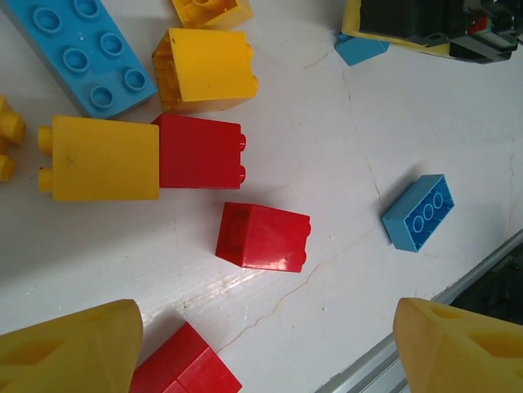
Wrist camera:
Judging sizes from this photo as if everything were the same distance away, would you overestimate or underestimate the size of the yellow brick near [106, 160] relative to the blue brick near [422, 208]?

overestimate

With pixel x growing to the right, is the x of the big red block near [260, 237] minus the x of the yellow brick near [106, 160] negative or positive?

positive

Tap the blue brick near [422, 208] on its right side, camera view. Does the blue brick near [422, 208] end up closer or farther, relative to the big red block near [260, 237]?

closer

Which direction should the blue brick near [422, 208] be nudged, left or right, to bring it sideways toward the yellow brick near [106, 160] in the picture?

left

